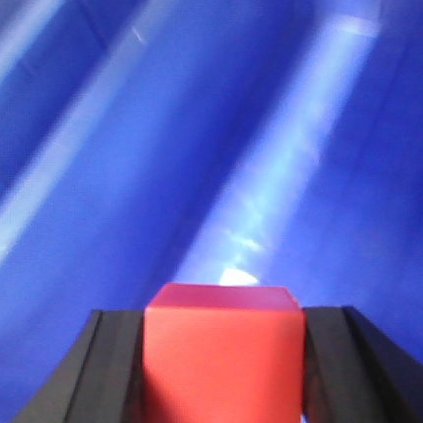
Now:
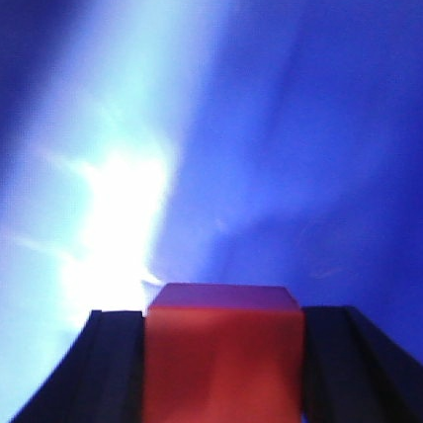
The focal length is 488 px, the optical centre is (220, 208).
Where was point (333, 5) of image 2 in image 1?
[370, 141]
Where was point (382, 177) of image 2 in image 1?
[393, 216]
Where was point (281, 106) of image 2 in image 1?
[342, 181]
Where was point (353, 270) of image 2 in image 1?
[376, 258]
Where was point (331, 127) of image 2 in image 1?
[367, 192]
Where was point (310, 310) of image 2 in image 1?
on the gripper
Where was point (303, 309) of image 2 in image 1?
on the gripper
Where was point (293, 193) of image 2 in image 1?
[346, 220]
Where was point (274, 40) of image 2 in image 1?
[340, 153]
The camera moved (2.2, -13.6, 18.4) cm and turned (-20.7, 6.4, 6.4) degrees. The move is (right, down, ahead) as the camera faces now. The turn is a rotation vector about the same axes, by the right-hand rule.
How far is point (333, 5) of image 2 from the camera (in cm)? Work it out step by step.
Same point in image 1: (370, 141)
Lens distortion: small
With the camera's turn undone = (370, 141) rotated by (20.7, -6.4, -6.4) degrees = (307, -68)
Disparity in y = -68 - 5 = -73 px
Pixels from centre = -68 - 208 = -276 px
Depth = (focal length × move down - pixels from centre × move ahead) / disparity = (488 × (-13.6) - (-276) × 18.4) / (-73) = (-6636.8 - (-5078.4)) / (-73) = -1558.4 / (-73) = 21.3 cm
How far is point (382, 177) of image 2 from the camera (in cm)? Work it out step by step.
Same point in image 1: (393, 216)
Lens distortion: small
With the camera's turn undone = (393, 216) rotated by (20.7, -6.4, -6.4) degrees = (332, 18)
Disparity in y = 18 - 177 = -159 px
Pixels from centre = 18 - 208 = -190 px
Depth = (focal length × move down - pixels from centre × move ahead) / disparity = (488 × (-13.6) - (-190) × 18.4) / (-159) = (-6636.8 - (-3496)) / (-159) = -3140.8 / (-159) = 19.8 cm
